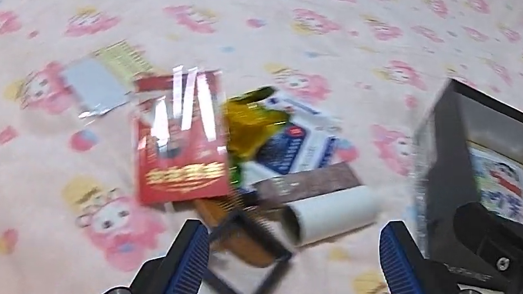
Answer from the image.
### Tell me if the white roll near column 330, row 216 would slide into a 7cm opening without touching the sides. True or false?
true

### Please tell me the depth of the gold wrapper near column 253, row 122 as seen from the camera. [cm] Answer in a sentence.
From the lens, the gold wrapper near column 253, row 122 is about 37cm away.

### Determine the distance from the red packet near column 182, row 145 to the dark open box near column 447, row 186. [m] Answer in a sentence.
The Euclidean distance from the red packet near column 182, row 145 to the dark open box near column 447, row 186 measures 0.28m.

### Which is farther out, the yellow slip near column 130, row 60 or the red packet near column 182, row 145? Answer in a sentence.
For the yellow slip near column 130, row 60 versus the red packet near column 182, row 145, the deeper object is the yellow slip.

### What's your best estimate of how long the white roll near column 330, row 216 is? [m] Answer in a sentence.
The true length of the white roll near column 330, row 216, not its pixel size, is 0.10m.

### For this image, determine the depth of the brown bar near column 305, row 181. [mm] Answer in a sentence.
In camera coordinates, the brown bar near column 305, row 181 has a depth of 370mm.

